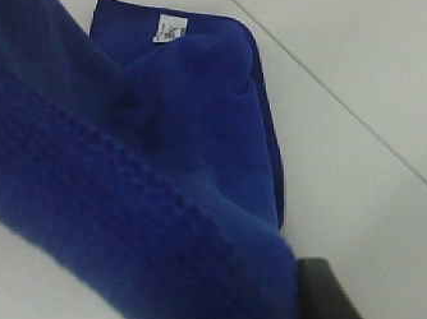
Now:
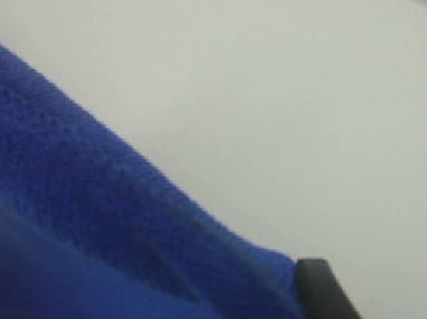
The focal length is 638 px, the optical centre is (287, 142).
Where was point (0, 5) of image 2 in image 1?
out of view
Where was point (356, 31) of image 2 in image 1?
out of view
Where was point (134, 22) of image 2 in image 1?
out of view
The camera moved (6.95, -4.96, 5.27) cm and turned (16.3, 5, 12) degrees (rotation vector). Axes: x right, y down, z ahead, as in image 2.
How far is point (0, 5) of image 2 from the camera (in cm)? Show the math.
In image 1: out of view, so can't triangulate
Depth by eye ≈ 64.2 cm
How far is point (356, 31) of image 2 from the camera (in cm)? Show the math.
In image 1: out of view, so can't triangulate
Depth by eye ≈ 69.6 cm
